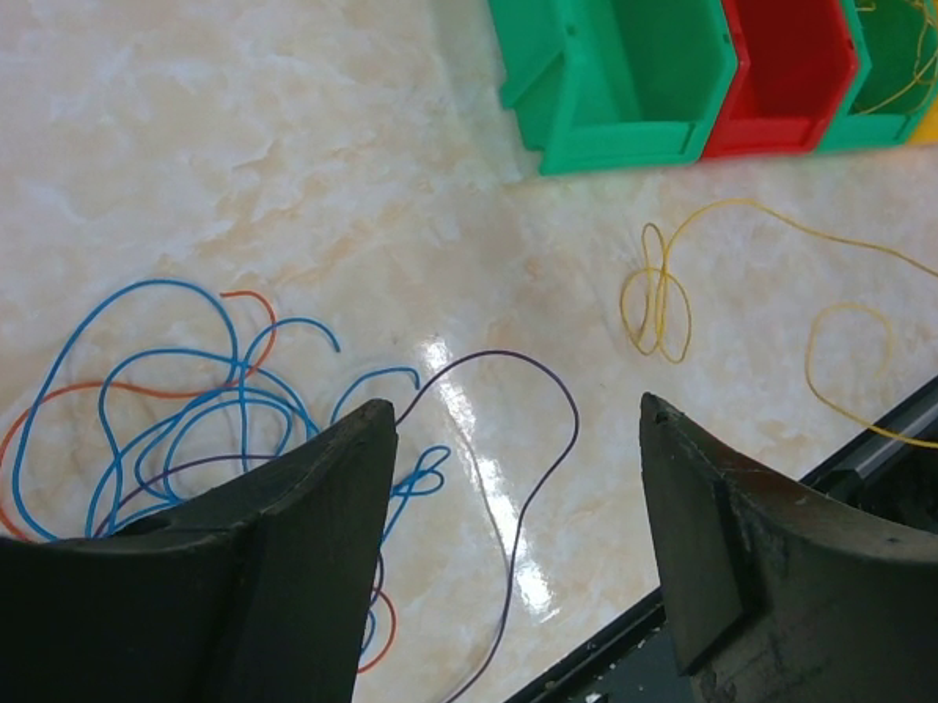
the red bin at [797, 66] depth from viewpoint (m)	0.447
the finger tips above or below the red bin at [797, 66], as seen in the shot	below
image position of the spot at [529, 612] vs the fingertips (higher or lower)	lower
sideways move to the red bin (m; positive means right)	0.206
